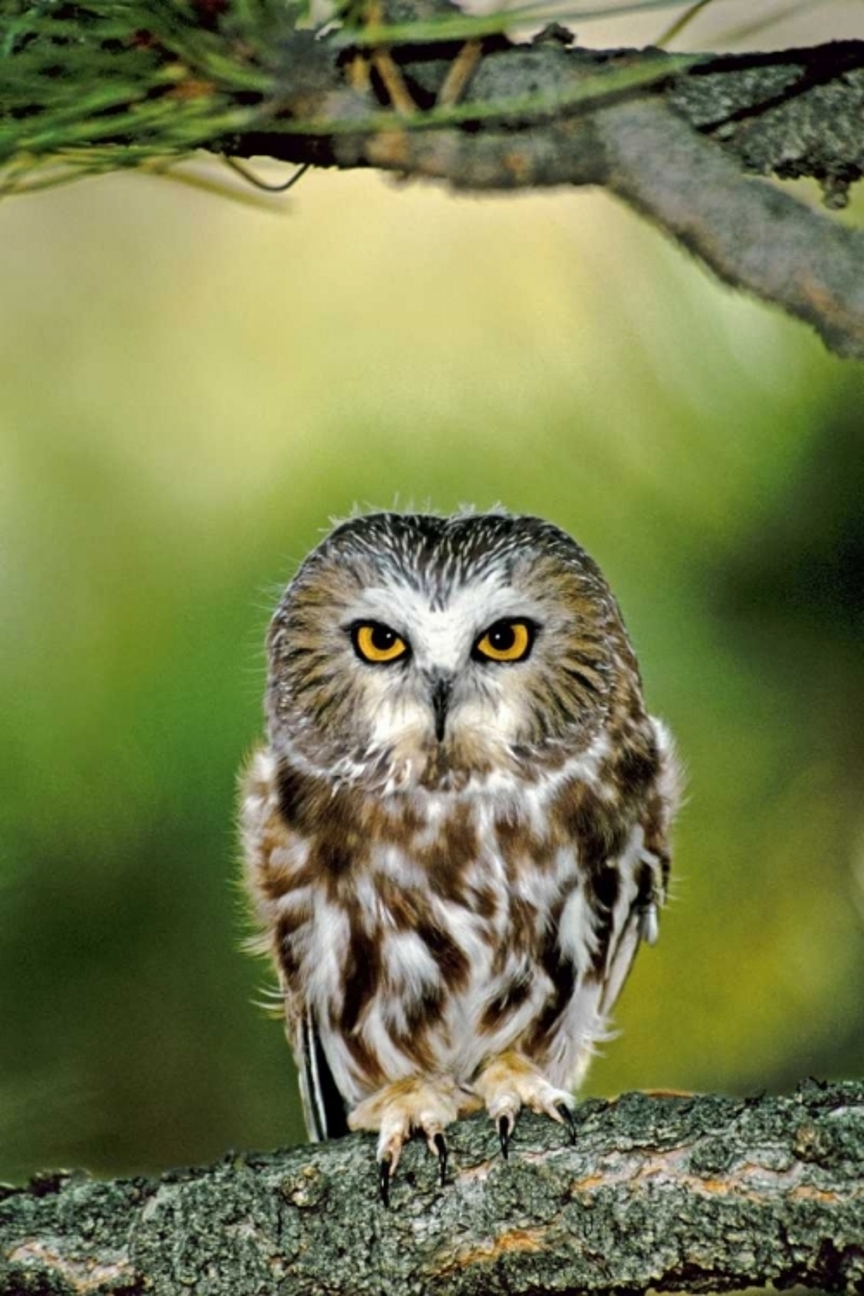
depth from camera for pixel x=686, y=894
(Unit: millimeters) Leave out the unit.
517
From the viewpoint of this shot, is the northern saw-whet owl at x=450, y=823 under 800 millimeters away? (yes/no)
Yes.
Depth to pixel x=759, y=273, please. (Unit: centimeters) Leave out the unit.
34.0
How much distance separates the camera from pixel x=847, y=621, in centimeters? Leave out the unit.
49.7
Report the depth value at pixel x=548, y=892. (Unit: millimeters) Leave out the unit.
526
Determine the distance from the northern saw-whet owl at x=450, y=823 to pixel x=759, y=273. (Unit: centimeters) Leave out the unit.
21.0
